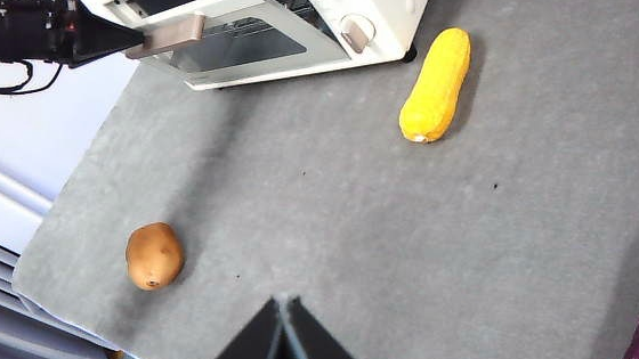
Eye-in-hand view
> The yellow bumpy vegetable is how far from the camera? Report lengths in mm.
460
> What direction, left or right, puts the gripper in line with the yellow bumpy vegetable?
right
